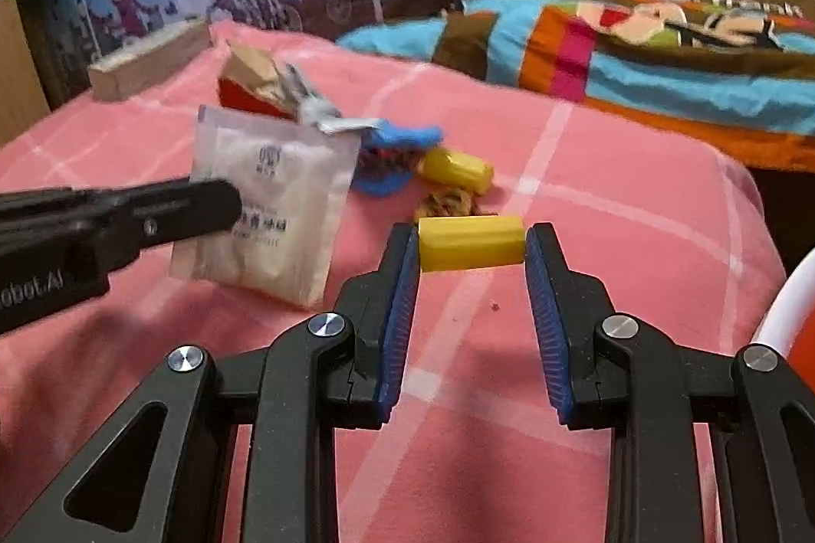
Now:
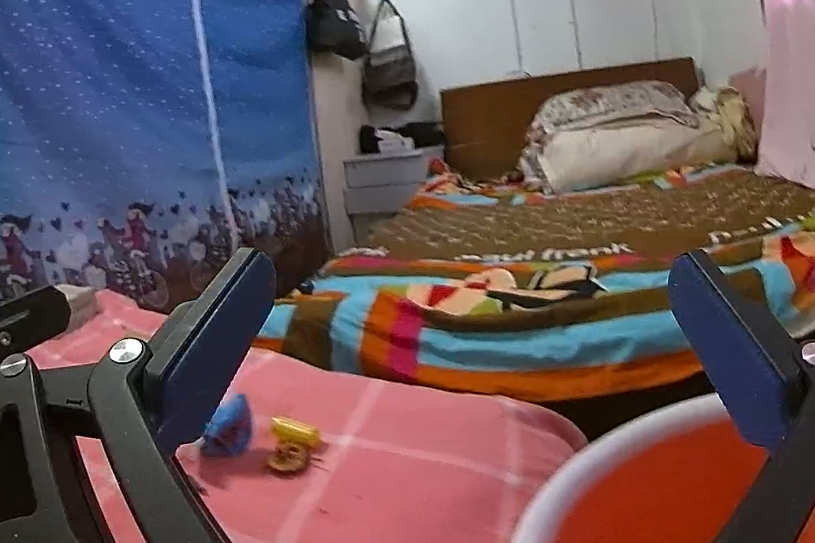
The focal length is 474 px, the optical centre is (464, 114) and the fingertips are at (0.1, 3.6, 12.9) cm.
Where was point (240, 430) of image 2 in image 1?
[395, 165]
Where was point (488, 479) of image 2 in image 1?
[713, 261]
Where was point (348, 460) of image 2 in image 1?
[533, 216]
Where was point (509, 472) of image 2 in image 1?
[733, 255]
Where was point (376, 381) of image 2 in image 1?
[560, 104]
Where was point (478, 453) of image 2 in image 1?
[700, 223]
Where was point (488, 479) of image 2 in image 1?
[714, 262]
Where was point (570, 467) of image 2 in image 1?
[808, 260]
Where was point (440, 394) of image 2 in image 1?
[642, 131]
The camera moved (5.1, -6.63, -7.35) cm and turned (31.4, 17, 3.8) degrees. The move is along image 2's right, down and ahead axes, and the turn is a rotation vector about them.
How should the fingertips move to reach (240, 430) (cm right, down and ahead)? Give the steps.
Match in image 1: (395, 165)
Lens distortion: too large to triangulate
Estimated depth ~ 20.9 cm
Right of the camera ~ -13.2 cm
Down from the camera ~ 18.7 cm
From the fingertips = (right, down, depth) - fingertips = (-13.2, 18.7, 20.9) - (0.1, 3.6, 12.9) = (-13.3, 15.1, 8.0) cm
Would the fingertips close on that exact spot? no
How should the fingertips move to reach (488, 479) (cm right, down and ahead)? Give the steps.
Match in image 1: (713, 261)
Lens distortion: too large to triangulate
Estimated depth ~ 21.5 cm
Right of the camera ~ 1.4 cm
Down from the camera ~ 21.3 cm
From the fingertips = (right, down, depth) - fingertips = (1.4, 21.3, 21.5) - (0.1, 3.6, 12.9) = (1.3, 17.7, 8.6) cm
Would the fingertips close on that exact spot? no
